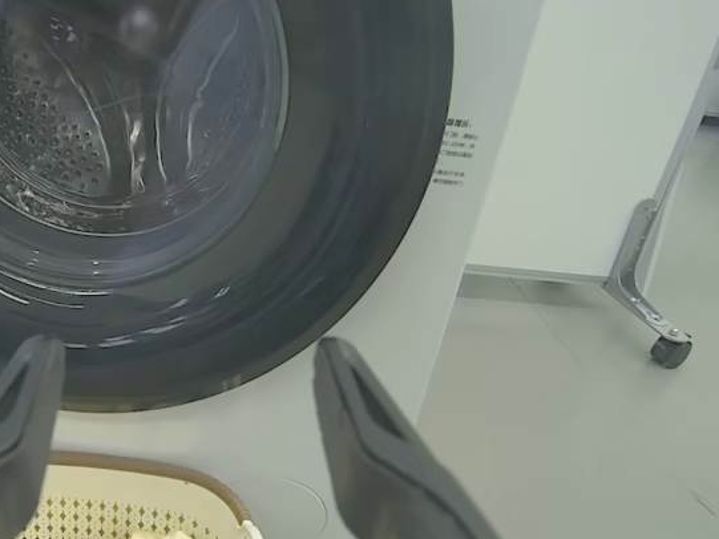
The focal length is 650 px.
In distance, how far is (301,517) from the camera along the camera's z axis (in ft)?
2.016

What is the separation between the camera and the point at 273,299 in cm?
46.6

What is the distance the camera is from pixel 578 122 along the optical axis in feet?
3.906

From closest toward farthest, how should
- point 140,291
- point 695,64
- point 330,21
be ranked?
point 330,21 < point 140,291 < point 695,64

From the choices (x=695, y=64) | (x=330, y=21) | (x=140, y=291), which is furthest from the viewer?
(x=695, y=64)

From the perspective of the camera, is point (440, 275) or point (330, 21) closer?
point (330, 21)

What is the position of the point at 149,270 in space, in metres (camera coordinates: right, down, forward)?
(-0.160, 0.001, 0.489)

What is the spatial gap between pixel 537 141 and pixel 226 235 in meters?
0.828

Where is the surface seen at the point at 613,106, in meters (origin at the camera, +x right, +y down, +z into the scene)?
(0.399, -0.265, 1.191)

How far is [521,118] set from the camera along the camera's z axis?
1.162 metres

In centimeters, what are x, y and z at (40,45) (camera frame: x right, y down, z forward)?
(-22.7, -16.4, 43.4)

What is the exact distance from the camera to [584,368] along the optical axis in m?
1.171

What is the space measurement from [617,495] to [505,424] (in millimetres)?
154

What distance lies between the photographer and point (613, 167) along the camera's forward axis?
124.7cm

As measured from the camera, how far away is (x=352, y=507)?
0.090m

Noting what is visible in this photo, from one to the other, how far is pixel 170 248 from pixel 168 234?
12 mm

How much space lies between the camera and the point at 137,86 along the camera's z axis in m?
0.458

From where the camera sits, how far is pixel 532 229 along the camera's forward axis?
1270 millimetres

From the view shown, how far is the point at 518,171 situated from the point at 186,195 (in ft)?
2.720

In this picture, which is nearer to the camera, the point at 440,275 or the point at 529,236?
the point at 440,275

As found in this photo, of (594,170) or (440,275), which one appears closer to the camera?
(440,275)

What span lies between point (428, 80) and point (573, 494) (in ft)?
2.144

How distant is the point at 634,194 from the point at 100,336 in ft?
3.476
